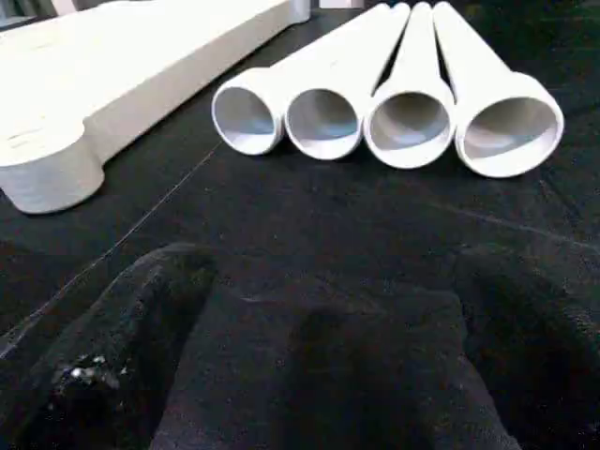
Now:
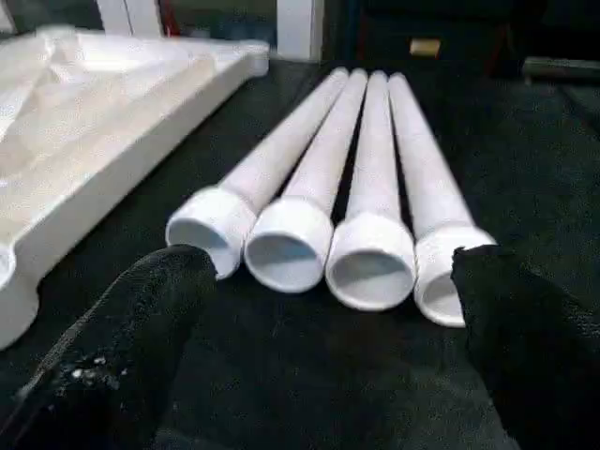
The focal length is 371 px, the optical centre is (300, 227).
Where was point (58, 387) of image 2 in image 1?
on the gripper
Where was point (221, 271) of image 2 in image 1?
[265, 147]
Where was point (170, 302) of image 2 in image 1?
on the gripper
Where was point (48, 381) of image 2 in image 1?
on the gripper
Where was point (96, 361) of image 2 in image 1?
on the gripper
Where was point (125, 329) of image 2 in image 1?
on the gripper
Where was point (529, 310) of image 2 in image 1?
on the gripper
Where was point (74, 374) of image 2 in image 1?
on the gripper
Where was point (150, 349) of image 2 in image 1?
on the gripper
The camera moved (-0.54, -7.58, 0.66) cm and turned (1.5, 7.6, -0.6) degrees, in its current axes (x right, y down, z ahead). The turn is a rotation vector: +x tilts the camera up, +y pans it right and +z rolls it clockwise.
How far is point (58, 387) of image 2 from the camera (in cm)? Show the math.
In image 1: it moves with the camera, so can't triangulate
Depth ~ 5.6 cm
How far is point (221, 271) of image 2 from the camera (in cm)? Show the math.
In image 1: (265, 147)
Lens distortion: small
With the camera's turn undone = (265, 147) rotated by (-1.5, -7.6, 0.6) degrees = (216, 155)
Shift in y = 155 - 271 = -116 px
Pixels from centre = 155 - 227 = -72 px
Depth = (focal length * move down - pixels from centre * move ahead) / shift = (371 * (-7.58) - (-72) * 0.66) / (-116) = (-2812.18 - (-47.52)) / (-116) = -2764.66 / (-116) = 23.8 cm
